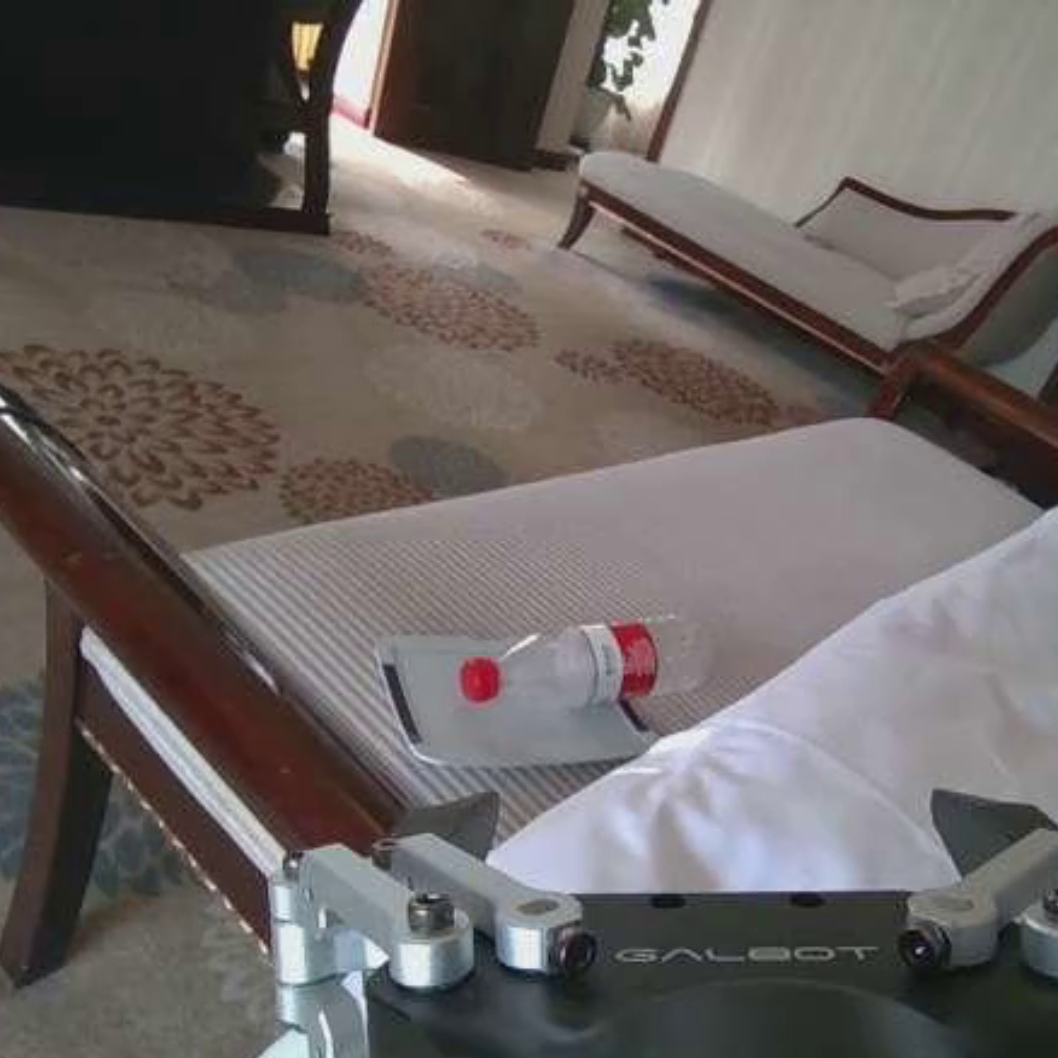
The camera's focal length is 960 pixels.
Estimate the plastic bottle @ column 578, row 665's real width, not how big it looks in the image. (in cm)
6.1 centimetres.
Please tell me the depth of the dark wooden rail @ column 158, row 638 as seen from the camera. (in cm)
47.3 centimetres.
